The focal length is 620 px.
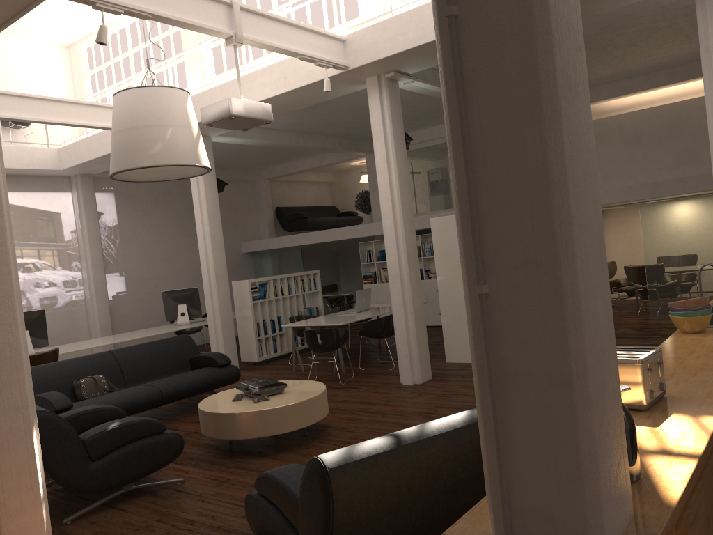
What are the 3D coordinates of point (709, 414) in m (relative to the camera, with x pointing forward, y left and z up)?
(3.28, -1.88, -0.78)

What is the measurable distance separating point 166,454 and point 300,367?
642 cm

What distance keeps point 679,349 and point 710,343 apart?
1.07 feet

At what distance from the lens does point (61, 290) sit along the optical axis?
15.4 metres

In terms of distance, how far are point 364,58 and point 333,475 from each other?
7142 mm

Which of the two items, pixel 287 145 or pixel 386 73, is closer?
pixel 386 73

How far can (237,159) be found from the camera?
709 inches

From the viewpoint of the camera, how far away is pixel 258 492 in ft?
14.6

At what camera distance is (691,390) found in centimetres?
376

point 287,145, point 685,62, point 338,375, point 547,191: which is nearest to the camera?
point 547,191

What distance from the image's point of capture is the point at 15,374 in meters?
5.11

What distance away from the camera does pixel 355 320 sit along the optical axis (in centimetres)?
1175

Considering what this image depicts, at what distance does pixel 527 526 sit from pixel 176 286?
56.0ft

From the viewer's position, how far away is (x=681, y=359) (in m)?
4.60

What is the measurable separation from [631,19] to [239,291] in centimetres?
907

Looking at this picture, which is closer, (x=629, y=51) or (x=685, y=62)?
(x=629, y=51)

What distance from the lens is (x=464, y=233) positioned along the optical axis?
7.08ft

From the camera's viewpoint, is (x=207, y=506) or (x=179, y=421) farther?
(x=179, y=421)

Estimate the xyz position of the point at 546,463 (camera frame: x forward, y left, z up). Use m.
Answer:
(2.05, -0.63, -0.65)

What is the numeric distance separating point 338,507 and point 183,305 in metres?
12.5

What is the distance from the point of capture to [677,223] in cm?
1274

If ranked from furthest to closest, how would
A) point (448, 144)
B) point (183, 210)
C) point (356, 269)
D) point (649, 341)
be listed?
1. point (356, 269)
2. point (183, 210)
3. point (649, 341)
4. point (448, 144)

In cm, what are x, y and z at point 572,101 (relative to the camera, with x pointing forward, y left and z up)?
(205, -72, 55)
